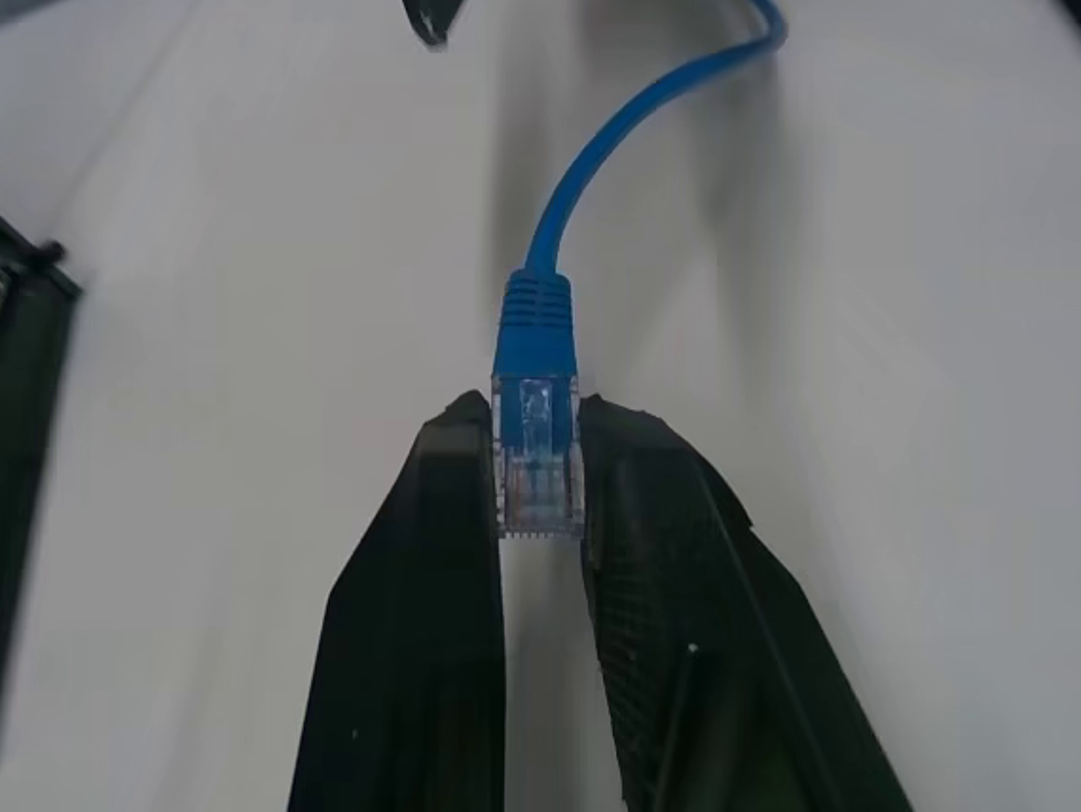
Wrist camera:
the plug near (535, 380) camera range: 9.4 centimeters
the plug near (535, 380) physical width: 1.1 centimeters
